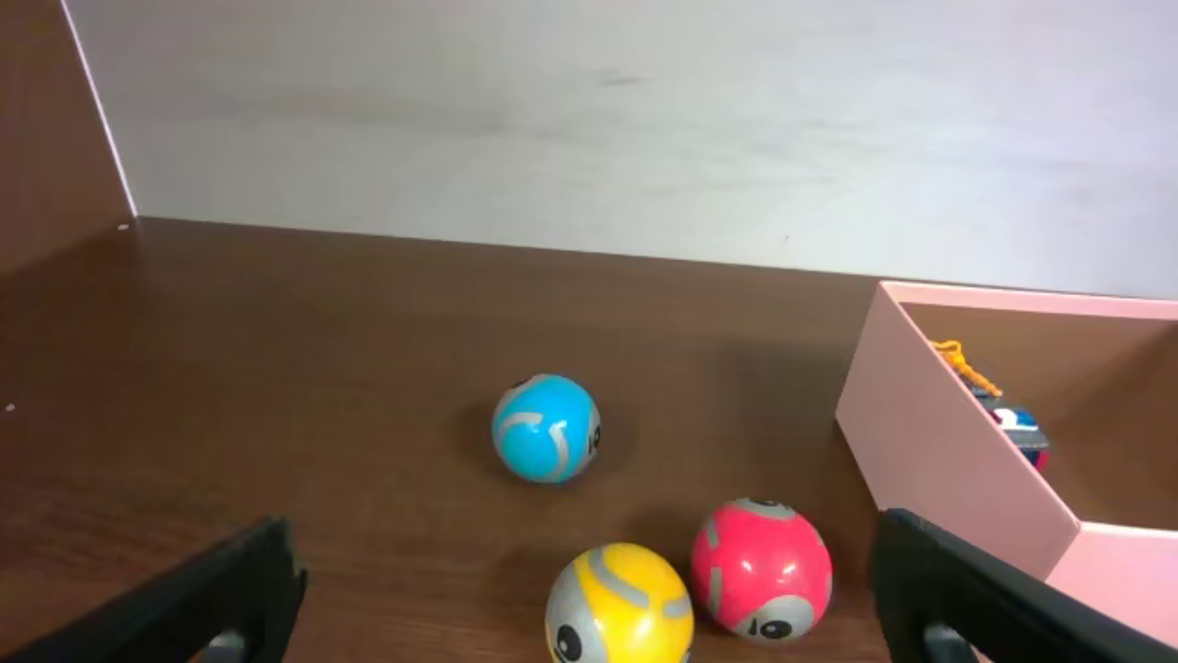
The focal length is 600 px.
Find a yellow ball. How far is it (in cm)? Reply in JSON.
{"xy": [619, 619], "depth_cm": 21.8}
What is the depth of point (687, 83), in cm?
55.2
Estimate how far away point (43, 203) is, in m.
0.57
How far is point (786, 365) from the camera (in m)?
0.46
